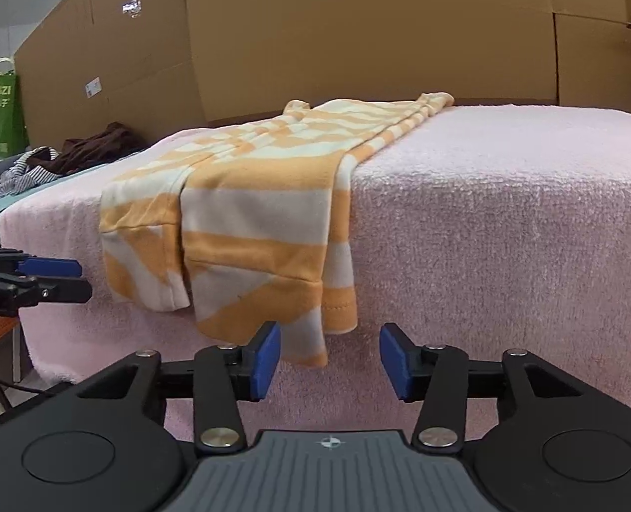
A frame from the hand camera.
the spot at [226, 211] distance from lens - 7 inches
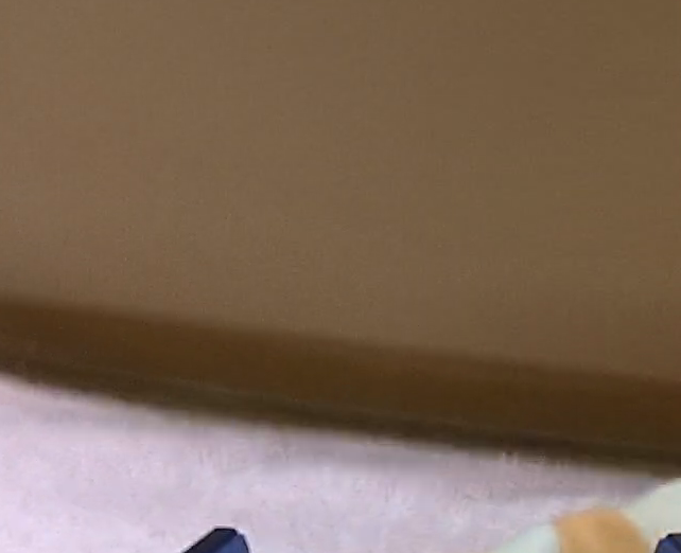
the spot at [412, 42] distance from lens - 7 inches
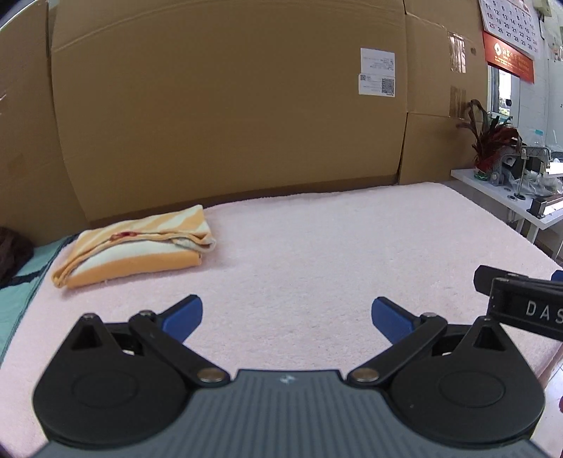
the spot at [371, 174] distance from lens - 20 inches
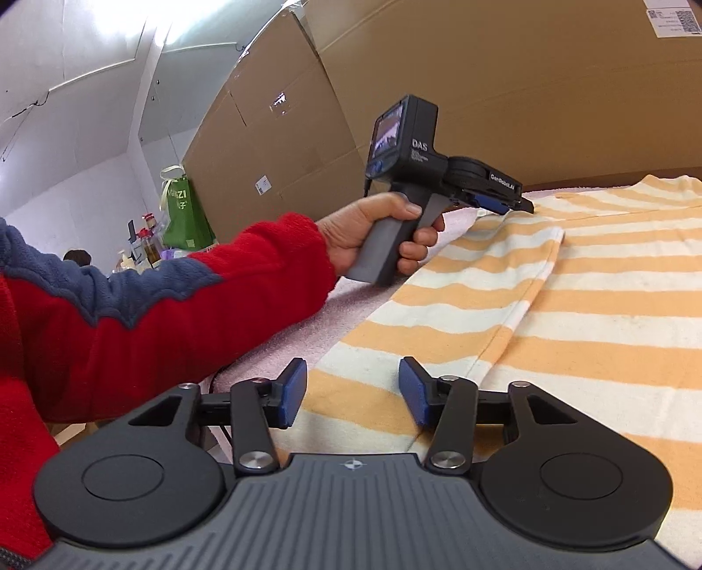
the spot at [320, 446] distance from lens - 5 inches
